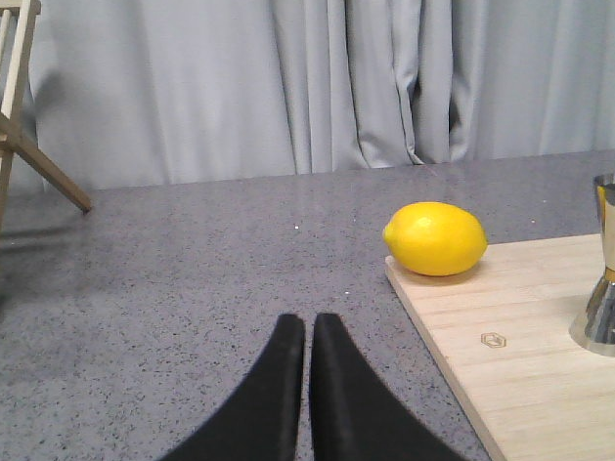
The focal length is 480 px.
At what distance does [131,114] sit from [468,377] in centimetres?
58.2

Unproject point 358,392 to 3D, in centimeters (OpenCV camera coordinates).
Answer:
(0.8, 2.7, 8.1)

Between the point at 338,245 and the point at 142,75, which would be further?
the point at 142,75

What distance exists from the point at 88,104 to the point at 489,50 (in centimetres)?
58.8

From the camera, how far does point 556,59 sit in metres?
0.733

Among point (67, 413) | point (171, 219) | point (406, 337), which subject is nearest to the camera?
point (67, 413)

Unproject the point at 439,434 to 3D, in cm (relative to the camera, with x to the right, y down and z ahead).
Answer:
(7.9, 12.1, 29.5)

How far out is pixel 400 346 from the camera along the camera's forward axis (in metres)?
0.369

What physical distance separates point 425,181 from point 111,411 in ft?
1.696

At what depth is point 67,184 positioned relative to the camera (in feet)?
1.910

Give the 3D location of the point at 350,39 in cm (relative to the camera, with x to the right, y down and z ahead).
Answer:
(6.2, -27.6, 68.9)

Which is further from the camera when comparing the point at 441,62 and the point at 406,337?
the point at 441,62

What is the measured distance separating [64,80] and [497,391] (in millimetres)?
637

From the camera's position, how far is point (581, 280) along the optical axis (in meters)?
0.410

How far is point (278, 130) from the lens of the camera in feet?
2.396

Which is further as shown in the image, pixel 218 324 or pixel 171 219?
pixel 171 219

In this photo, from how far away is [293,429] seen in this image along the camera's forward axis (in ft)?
0.237

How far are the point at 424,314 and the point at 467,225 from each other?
8.3 centimetres

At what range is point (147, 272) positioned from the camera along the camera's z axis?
493 mm

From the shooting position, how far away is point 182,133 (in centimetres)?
72.1

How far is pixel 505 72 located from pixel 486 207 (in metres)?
0.274

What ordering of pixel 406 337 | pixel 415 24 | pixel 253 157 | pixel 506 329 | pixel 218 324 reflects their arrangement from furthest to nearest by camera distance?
pixel 253 157, pixel 415 24, pixel 218 324, pixel 406 337, pixel 506 329

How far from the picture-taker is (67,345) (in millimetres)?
392
